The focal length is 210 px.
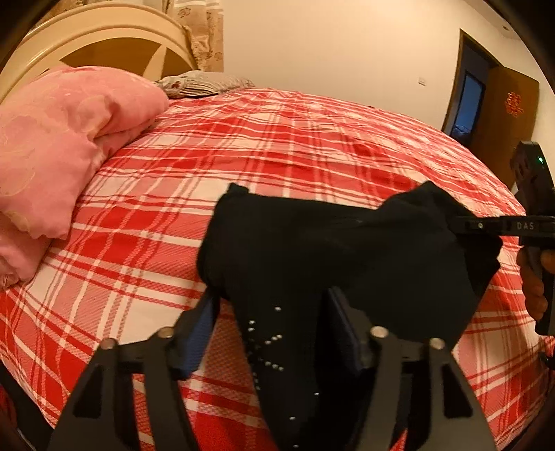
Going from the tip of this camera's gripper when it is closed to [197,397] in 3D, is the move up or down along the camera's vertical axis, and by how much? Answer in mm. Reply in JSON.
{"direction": "down", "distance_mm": 54}

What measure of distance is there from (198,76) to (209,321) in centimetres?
99.6

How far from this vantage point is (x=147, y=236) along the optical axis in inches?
6.31

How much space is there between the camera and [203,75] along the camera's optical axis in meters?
0.726

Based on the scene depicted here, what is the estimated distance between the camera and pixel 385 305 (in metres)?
0.113

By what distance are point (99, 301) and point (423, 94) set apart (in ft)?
8.358

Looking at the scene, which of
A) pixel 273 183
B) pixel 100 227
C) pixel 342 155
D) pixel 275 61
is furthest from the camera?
pixel 275 61

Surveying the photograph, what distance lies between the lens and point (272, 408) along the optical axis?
0.068 metres

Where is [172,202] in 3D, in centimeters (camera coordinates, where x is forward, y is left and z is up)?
(19.4, 9.7, 3.5)

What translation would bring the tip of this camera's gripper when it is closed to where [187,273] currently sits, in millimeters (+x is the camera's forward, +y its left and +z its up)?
(10, 58, 9)

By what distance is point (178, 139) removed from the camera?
31.9cm

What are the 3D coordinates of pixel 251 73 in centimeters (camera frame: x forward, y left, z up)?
(138.7, 16.2, 136.5)

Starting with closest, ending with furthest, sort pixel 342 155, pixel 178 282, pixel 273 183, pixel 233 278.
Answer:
pixel 233 278, pixel 178 282, pixel 273 183, pixel 342 155

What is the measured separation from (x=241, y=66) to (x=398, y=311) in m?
1.933

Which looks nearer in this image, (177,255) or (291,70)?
(177,255)

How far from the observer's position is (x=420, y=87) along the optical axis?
1304 mm

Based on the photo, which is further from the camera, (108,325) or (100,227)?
(100,227)

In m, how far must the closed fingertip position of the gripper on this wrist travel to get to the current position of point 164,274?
0.077

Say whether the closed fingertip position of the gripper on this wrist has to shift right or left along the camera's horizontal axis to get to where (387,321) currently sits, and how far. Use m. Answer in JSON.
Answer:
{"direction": "right", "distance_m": 0.071}

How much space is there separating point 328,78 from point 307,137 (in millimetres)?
1641

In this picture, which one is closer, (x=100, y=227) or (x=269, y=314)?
(x=269, y=314)

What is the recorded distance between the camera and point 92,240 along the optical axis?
15.0 cm

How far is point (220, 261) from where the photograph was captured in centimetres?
11.0

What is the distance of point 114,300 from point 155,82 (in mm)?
999

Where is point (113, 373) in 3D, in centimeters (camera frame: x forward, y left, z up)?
(4.6, 5.3, -4.6)

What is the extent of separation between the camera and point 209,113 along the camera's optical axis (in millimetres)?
424

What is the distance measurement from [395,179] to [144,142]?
42.7cm
